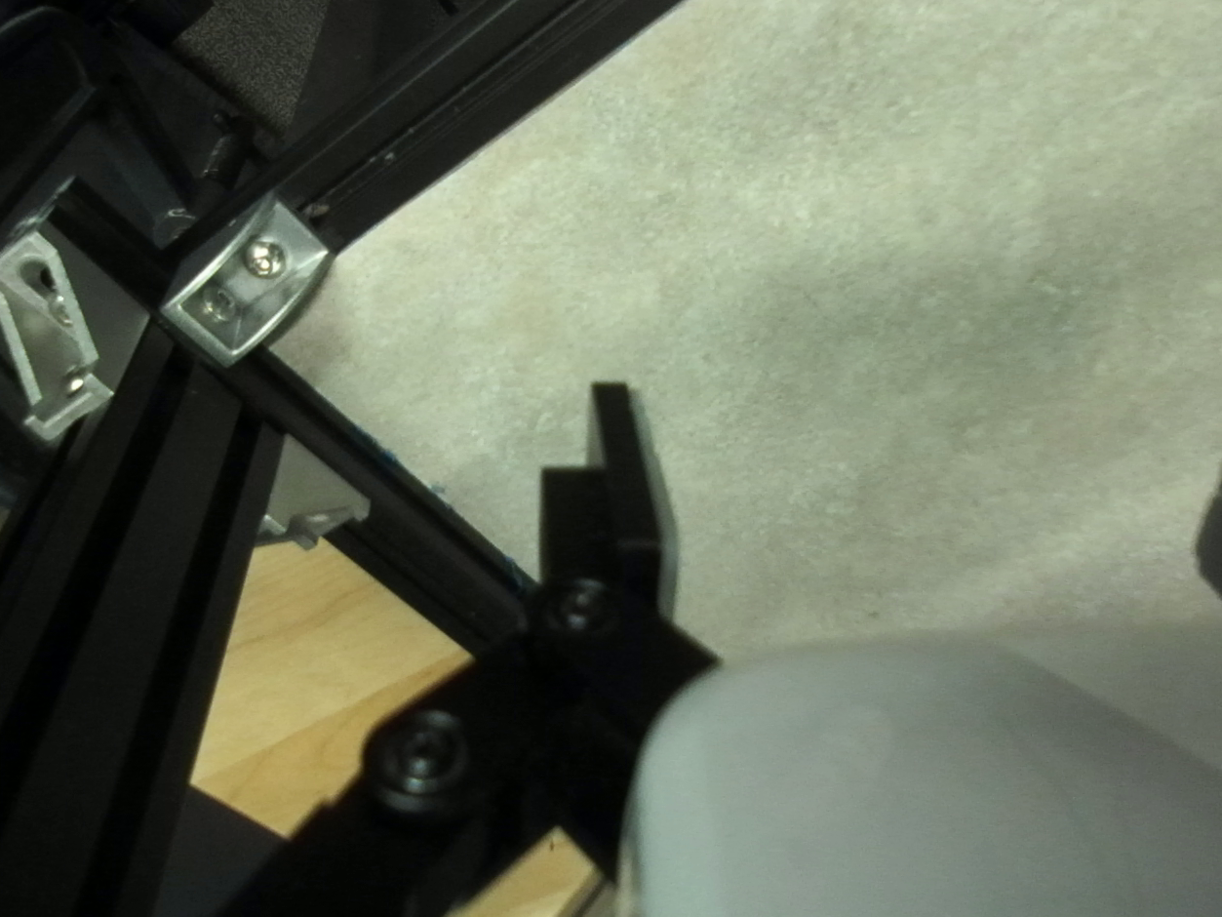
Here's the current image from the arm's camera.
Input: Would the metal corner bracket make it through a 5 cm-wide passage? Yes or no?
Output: yes
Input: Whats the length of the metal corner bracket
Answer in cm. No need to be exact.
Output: 4 cm
